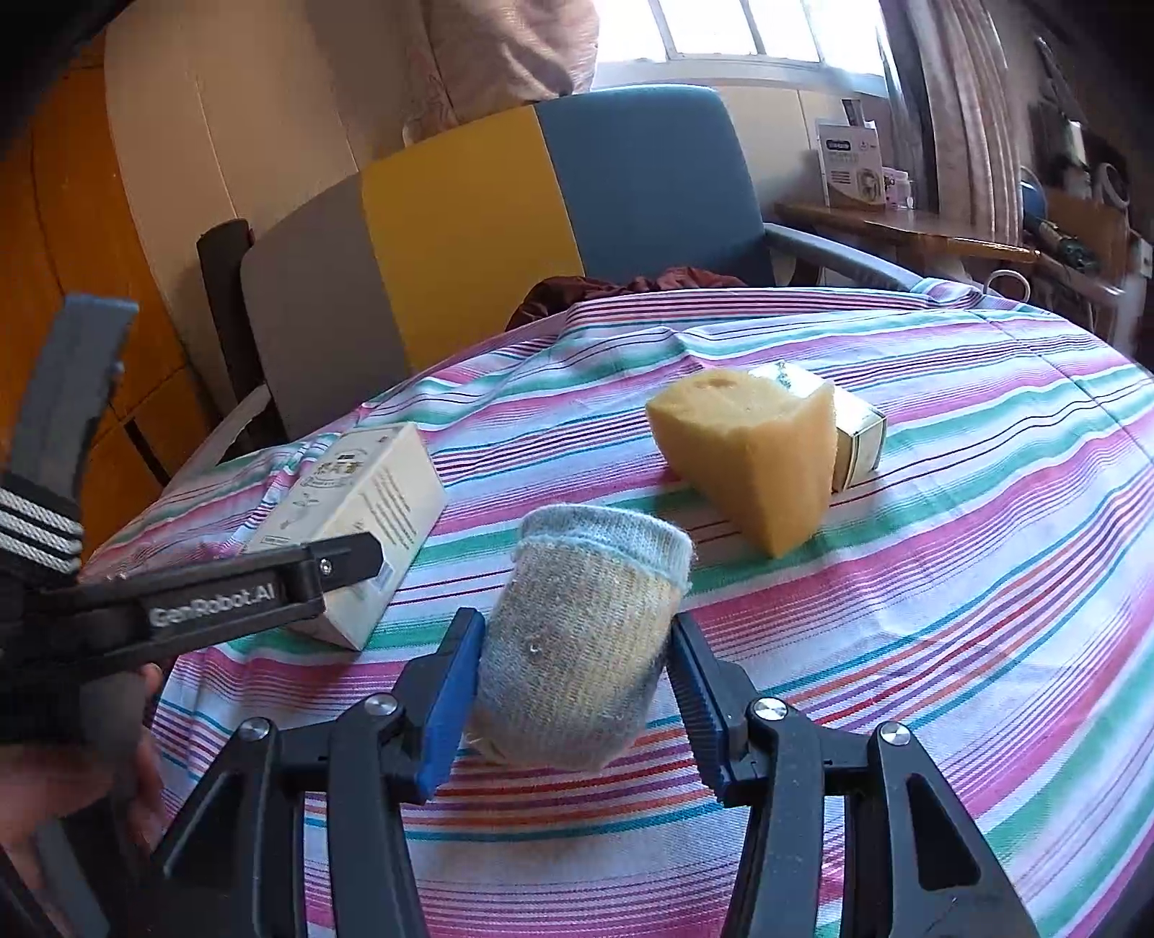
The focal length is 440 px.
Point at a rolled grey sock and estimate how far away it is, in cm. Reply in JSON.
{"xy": [585, 636], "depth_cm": 9.8}
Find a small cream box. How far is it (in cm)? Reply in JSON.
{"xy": [859, 434], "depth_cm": 15.2}
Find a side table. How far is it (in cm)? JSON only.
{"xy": [902, 231], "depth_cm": 49.5}
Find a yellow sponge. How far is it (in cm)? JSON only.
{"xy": [751, 455], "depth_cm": 13.5}
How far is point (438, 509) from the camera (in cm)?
21.2
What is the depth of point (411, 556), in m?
0.194
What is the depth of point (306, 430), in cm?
87.7
